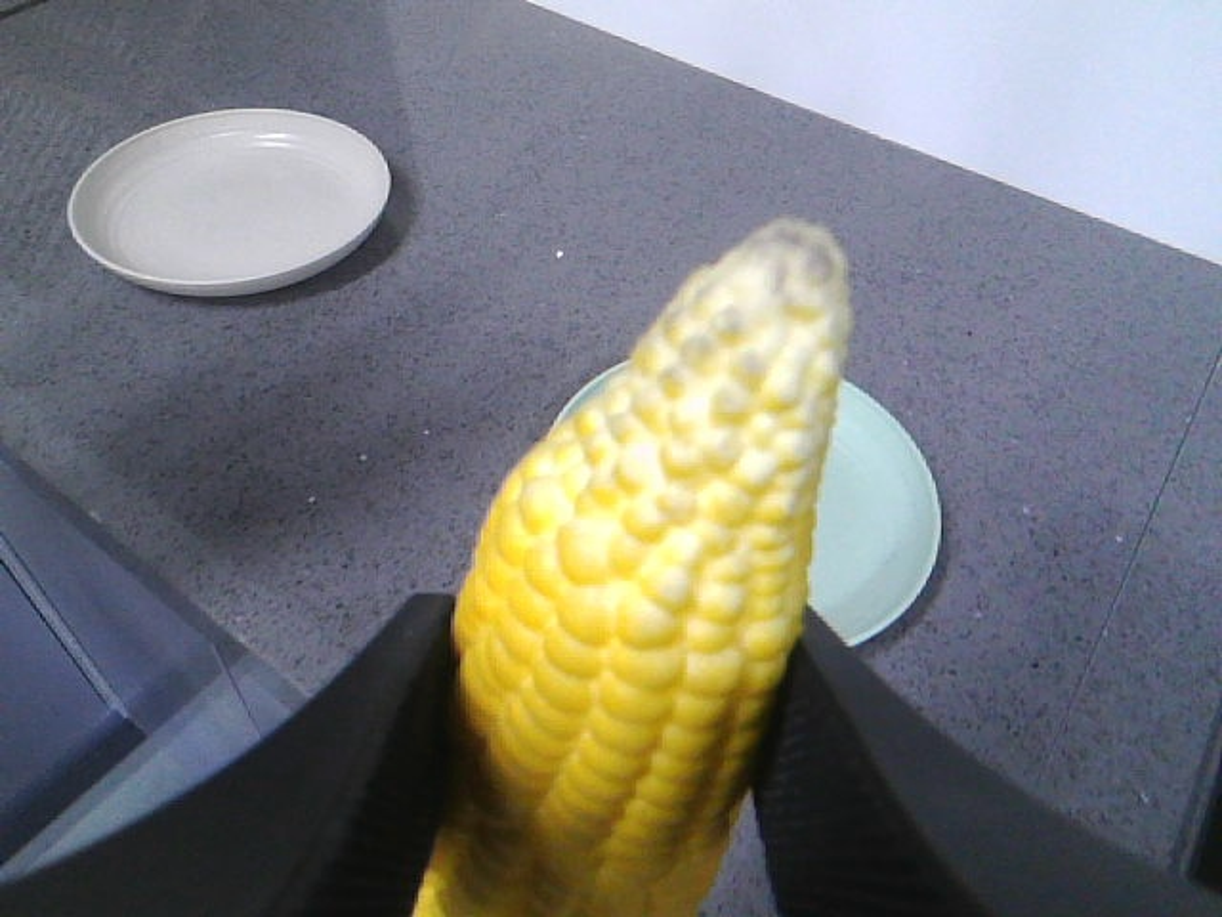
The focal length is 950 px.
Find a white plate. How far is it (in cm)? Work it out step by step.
Pixel: (231, 197)
Opposite edges: (67, 203), (386, 203)
Apparent size = 386 - 67 = 319 px
Real size ≈ 19.6 cm
Depth = focal length * real size / apparent size = 950 * 19.6 / 319 = 58.4 cm
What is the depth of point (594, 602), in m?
0.094
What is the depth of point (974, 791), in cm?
7.7
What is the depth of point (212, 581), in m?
0.450
